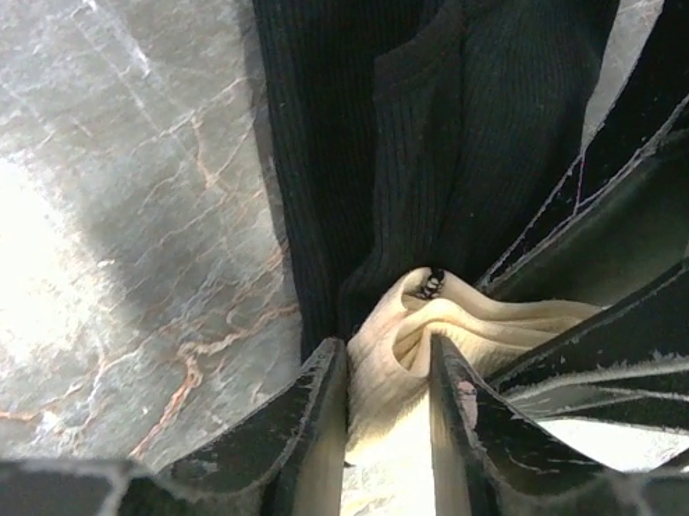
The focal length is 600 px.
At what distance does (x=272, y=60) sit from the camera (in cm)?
14.3

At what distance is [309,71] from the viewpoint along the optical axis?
0.14 meters

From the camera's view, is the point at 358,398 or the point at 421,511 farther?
the point at 421,511

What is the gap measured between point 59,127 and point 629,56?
157 mm

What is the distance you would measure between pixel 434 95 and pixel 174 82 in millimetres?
59

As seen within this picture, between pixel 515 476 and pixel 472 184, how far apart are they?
0.09m

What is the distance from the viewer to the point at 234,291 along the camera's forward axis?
152 millimetres

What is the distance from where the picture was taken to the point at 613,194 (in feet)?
0.39

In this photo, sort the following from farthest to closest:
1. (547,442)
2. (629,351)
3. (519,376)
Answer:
(519,376) > (629,351) > (547,442)

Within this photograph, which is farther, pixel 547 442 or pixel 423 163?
pixel 423 163

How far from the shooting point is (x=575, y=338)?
12.0 cm

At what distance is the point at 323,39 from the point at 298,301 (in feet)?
0.21

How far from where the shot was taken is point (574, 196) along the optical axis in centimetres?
13.7

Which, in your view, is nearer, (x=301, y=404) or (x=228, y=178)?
(x=301, y=404)

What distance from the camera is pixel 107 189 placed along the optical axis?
0.14m

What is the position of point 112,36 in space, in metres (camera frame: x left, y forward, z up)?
(0.050, 0.135, 0.048)

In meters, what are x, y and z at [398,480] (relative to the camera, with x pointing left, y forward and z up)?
(-0.016, 0.176, -0.066)

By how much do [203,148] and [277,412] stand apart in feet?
0.24

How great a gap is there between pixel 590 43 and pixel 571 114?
2.2 centimetres

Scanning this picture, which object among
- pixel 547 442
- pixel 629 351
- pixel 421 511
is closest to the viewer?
pixel 547 442

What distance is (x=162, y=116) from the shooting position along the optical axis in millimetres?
141

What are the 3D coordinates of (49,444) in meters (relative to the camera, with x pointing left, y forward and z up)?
(0.069, 0.145, -0.044)

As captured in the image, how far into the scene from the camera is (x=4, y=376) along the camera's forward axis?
14.0cm
